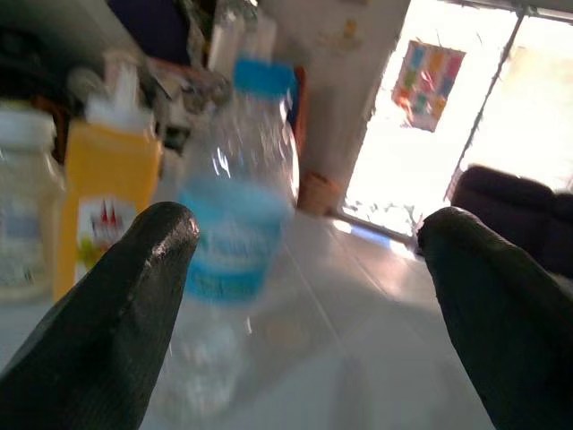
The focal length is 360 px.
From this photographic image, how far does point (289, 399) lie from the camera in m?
0.25

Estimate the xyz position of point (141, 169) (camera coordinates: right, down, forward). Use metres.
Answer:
(-0.088, -0.025, 0.221)

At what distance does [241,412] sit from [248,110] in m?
0.19

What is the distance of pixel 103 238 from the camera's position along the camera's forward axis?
0.723 feet

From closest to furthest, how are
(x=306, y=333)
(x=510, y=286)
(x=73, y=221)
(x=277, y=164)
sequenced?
(x=510, y=286), (x=277, y=164), (x=73, y=221), (x=306, y=333)

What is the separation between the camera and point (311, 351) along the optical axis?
0.31 meters

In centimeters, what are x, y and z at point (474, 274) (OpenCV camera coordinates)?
(3.9, 1.4, 7.5)

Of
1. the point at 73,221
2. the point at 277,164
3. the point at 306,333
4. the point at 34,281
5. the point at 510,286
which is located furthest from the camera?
the point at 306,333

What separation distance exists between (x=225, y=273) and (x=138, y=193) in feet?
0.30

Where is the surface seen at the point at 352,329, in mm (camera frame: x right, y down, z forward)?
(68, 122, 370)

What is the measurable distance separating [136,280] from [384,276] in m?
0.51

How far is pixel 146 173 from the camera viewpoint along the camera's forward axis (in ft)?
0.74

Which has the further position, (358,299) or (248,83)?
(358,299)

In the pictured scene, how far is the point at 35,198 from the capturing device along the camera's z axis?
25.7 cm

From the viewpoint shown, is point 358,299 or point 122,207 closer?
point 122,207

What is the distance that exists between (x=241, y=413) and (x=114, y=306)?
0.21 metres

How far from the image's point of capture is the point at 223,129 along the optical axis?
175 mm

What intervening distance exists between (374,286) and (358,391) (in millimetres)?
221

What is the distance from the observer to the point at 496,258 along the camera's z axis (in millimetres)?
72

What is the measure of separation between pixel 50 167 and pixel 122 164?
92mm

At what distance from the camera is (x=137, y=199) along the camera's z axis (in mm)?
225

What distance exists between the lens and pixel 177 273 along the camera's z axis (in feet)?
0.27

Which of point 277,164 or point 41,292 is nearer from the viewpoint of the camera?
point 277,164
